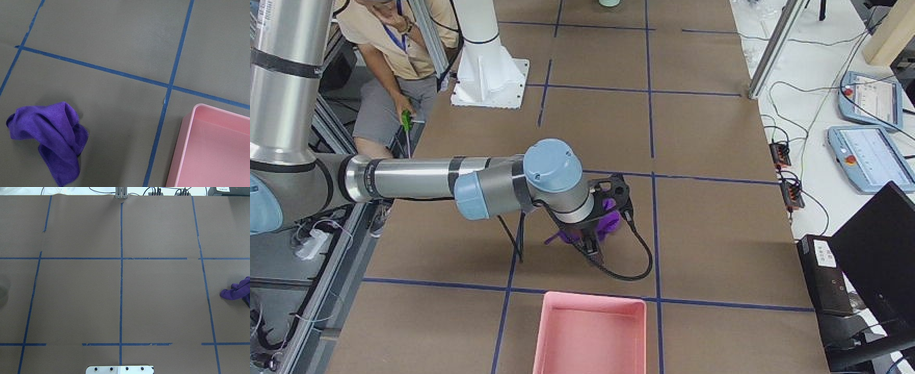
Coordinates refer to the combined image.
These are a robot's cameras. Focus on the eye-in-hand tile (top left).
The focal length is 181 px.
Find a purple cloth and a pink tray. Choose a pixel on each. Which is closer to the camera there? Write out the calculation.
Purple cloth: pixel (51, 136), depth: about 35.2 cm
Pink tray: pixel (211, 148), depth: about 39.4 cm
Depths: 35.2 < 39.4
Closer: purple cloth
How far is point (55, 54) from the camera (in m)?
0.472
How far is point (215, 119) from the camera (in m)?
0.370
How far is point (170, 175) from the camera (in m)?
0.354
